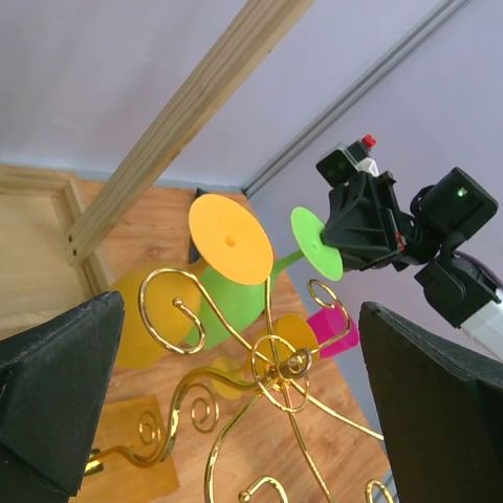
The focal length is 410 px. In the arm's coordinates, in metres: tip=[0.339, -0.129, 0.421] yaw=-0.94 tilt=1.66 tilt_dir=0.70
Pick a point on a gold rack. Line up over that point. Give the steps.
Gold rack: at (279, 376)
Where the gripper would land: left of the image
Error right in the image ≈ 0.108 m
Error up in the image ≈ 0.054 m
Image right, in the arm's axes = (cos(yaw), sin(yaw)) = (cos(-0.94), sin(-0.94)) = (0.590, -0.808)
Image up, in the arm's axes = (-sin(yaw), cos(yaw)) = (0.808, 0.590)
Move = error right × image right + error up × image up = 0.108 × (0.590, -0.808) + 0.054 × (0.808, 0.590) = (0.107, -0.055) m
Goal = tip + move = (0.339, -0.129) + (0.107, -0.055) = (0.446, -0.184) m
Length of the move = √(0.107² + (-0.055)²) = 0.120 m
Lined up already (within 0.02 m)? 0.120 ≥ 0.02, so no
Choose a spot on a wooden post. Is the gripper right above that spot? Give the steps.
Wooden post: at (262, 21)
Where the gripper would land: left of the image
Error right in the image ≈ -0.002 m
Error up in the image ≈ 0.313 m
Image right, in the arm's axes = (cos(yaw), sin(yaw)) = (cos(-0.94), sin(-0.94)) = (0.590, -0.808)
Image up, in the arm's axes = (-sin(yaw), cos(yaw)) = (0.808, 0.590)
Move = error right × image right + error up × image up = -0.002 × (0.590, -0.808) + 0.313 × (0.808, 0.590) = (0.252, 0.186) m
Goal = tip + move = (0.339, -0.129) + (0.252, 0.186) = (0.591, 0.057) m
Length of the move = √(0.252² + 0.186²) = 0.313 m
Lined up (within 0.02 m)? 0.313 ≥ 0.02, so no
